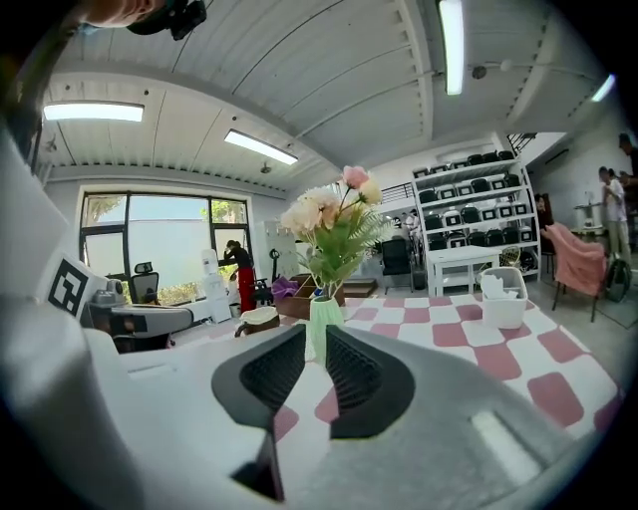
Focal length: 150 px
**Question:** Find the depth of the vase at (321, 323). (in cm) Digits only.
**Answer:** 21

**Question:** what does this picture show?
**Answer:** a fisheye view of a gripper in front of a pale green vase of flowers on a pink and white checkered surface, in a bright workshop-like room.

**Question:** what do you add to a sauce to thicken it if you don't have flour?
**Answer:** cornstarch mixed with cold water

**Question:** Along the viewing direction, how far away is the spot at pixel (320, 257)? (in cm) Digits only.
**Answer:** 21

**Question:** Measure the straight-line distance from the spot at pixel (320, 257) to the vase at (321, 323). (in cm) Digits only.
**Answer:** 10

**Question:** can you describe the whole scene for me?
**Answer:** a gripper with black fingers is in front of a light green vase holding pink, white and cream flowers, on a pink and white checkered surface with a white bin on it. behind that is a big room with a corrugated ceiling, long bright lights, large windows and white shelves full of dark items. a person in red trousers stands near the windows, and there are more people over on the right.

